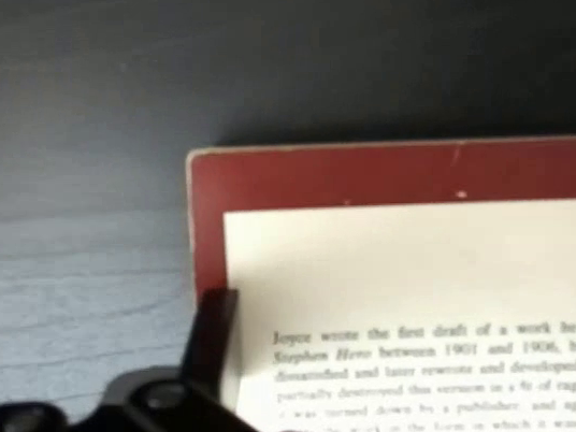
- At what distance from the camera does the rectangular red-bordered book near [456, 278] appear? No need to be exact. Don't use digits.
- sixteen centimetres
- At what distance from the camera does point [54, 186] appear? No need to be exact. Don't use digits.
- eighteen centimetres
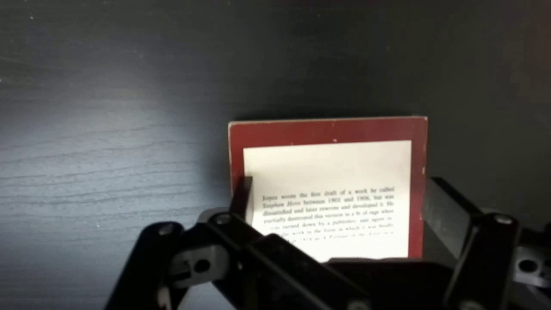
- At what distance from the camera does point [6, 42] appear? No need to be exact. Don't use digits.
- sixteen centimetres
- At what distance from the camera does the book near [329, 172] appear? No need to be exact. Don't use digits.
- sixteen centimetres
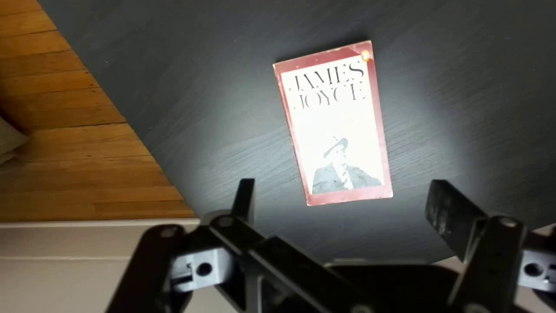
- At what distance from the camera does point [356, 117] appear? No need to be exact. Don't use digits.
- thirty-seven centimetres
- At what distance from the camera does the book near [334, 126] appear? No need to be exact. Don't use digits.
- thirty-eight centimetres
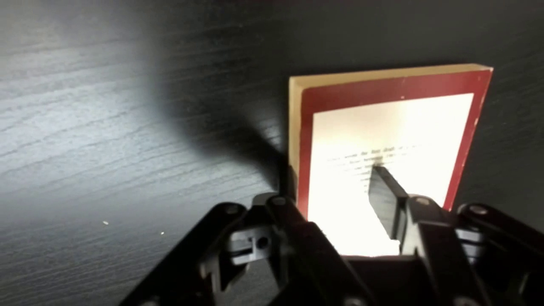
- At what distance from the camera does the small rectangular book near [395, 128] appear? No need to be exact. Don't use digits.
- fifteen centimetres
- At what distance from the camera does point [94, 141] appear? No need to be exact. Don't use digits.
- fourteen centimetres
